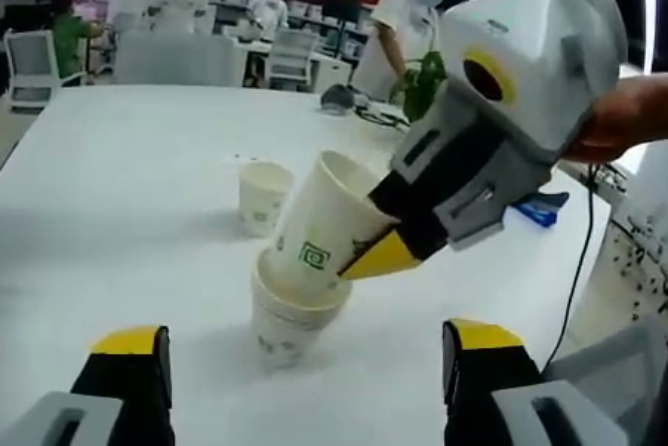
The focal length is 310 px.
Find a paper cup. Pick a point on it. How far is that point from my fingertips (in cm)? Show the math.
Where the fingertips would meet: at (298, 305), depth ≈ 12.4 cm
Paper cup: at (264, 181), depth ≈ 40.5 cm
Ahead = object depth - fingertip depth = 40.5 - 12.4 = 28.1 cm
Right of the fingertips ≈ -4.9 cm
Down from the fingertips ≈ -5.5 cm
Distance = √(ahead² + right² + down²) = √(28.1² + (-4.9)² + (-5.5)²) = 29.0 cm
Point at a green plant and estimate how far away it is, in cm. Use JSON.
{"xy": [419, 85], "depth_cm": 79.7}
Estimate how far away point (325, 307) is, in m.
0.213
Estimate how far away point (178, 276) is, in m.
0.333
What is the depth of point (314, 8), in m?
5.046
